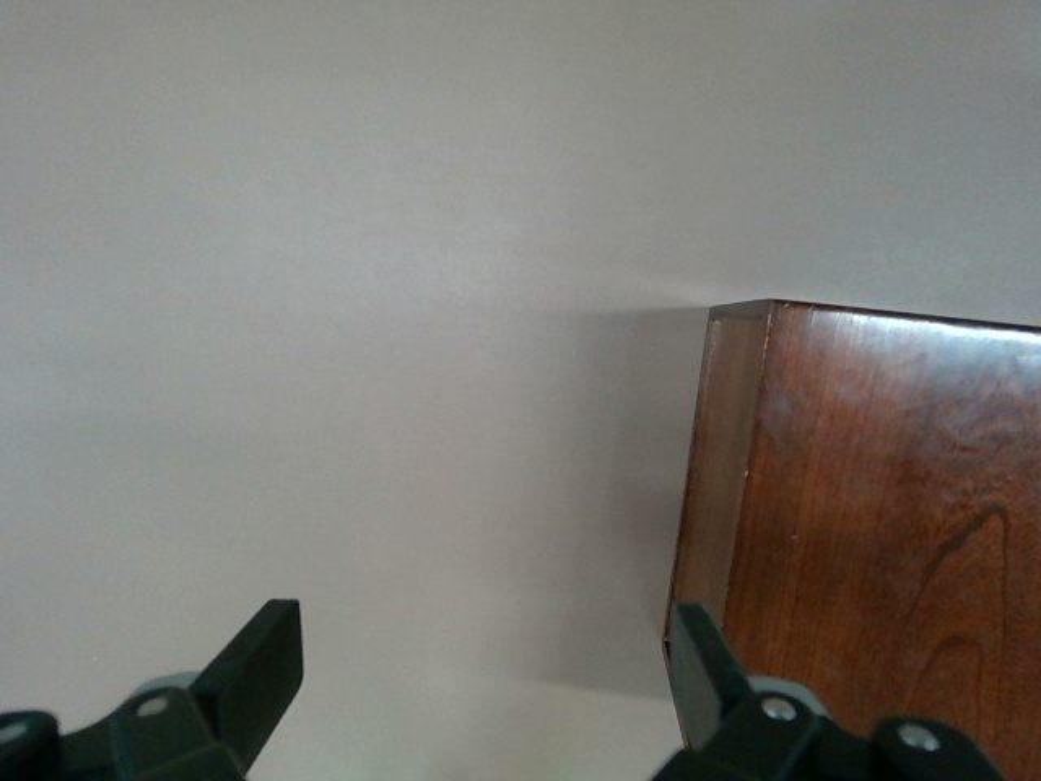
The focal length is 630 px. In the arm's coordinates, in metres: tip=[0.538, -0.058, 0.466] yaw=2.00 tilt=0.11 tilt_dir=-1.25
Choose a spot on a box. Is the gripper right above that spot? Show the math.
Box: pixel (880, 521)
Spot straight below the gripper: (565, 423)
Gap right in the image ≈ 0.212 m
Gap up in the image ≈ -0.041 m
Image right, in the arm's axes = (cos(yaw), sin(yaw)) = (cos(2.00), sin(2.00)) = (-0.416, 0.909)
Image up, in the arm's axes = (-sin(yaw), cos(yaw)) = (-0.909, -0.416)
Move = gap right × image right + gap up × image up = 0.212 × (-0.416, 0.909) + (-0.041) × (-0.909, -0.416) = (-0.051, 0.210) m
New position = tip + move = (0.538, -0.058) + (-0.051, 0.210) = (0.487, 0.152) m
Length of the move = √((-0.051)² + 0.210²) = 0.216 m
Lined up (within 0.02 m)? 0.216 ≥ 0.02, so no
